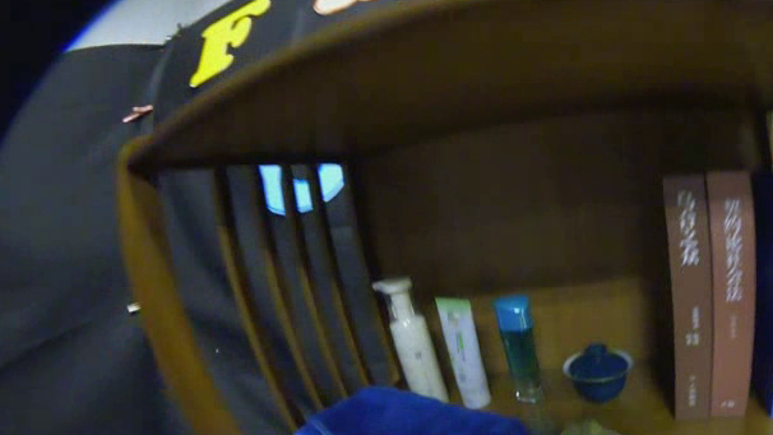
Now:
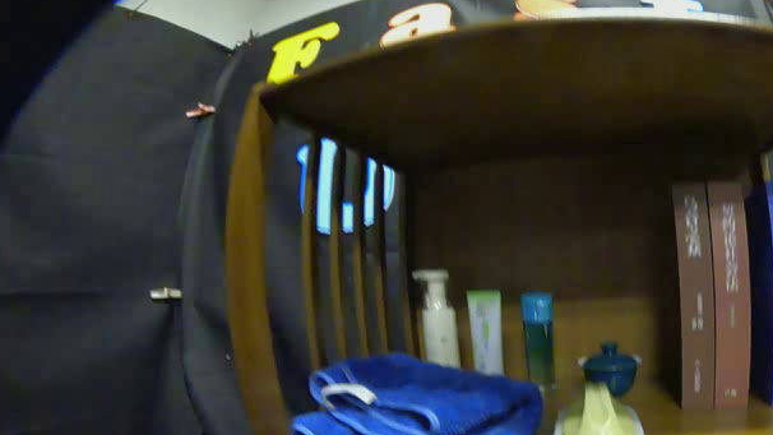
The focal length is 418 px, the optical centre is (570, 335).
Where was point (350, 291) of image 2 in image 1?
[307, 322]
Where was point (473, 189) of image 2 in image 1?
[427, 168]
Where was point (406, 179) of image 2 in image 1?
[349, 169]
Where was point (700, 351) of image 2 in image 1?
[696, 366]
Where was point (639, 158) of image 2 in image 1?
[619, 118]
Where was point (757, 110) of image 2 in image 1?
[768, 77]
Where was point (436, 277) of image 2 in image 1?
[399, 289]
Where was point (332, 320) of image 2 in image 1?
[295, 363]
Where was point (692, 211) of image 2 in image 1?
[687, 210]
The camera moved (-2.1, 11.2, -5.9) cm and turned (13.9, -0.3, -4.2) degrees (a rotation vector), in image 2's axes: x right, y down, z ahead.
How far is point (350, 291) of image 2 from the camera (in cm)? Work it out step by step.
In image 1: (307, 322)
Lens distortion: too large to triangulate
Depth: about 42.7 cm
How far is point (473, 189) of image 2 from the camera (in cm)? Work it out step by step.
In image 1: (427, 168)
Lens distortion: too large to triangulate
Depth: about 56.7 cm
